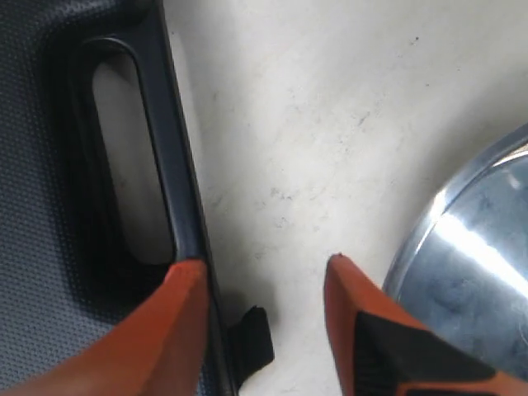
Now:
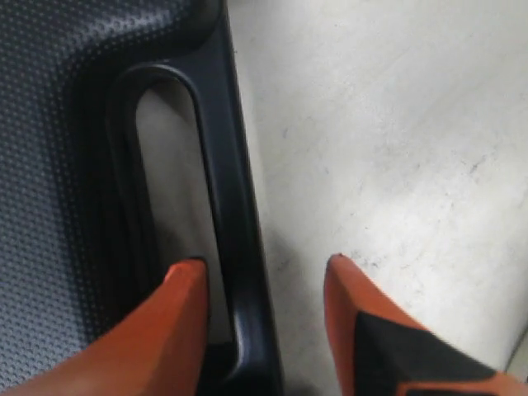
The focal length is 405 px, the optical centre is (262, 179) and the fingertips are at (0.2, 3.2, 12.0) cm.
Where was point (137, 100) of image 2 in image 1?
[91, 68]
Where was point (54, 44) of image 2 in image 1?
[29, 20]
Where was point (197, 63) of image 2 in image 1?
[138, 37]
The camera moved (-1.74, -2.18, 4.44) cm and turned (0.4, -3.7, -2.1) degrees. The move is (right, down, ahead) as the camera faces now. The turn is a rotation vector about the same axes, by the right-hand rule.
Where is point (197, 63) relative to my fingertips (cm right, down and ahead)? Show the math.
In image 1: (138, 37)
Lens distortion: small
With the camera's turn undone = (138, 37) rotated by (-0.4, 3.7, 2.1) degrees = (171, 39)
Parallax in x = 171 - 197 = -26 px
Pixels from centre = 171 - 262 = -91 px
Depth = (focal length * move right - pixels from centre * move ahead) / parallax = (405 * (-1.74) - (-91) * 4.44) / (-26) = (-704.7 - (-404.04)) / (-26) = -300.66 / (-26) = 11.6 cm
Right of the camera = (x - centre x) * depth / focal length = (197 - 262) * 11.6 / 405 = -1.9 cm
Down from the camera = (y - centre y) * depth / focal length = (63 - 179) * 11.6 / 405 = -3.3 cm
From the fingertips = (right, down, depth) - fingertips = (-1.9, -3.3, 11.6) - (0.2, 3.2, 12.0) = (-2.1, -6.5, -0.4) cm
Would closing now pinch that exact spot? no
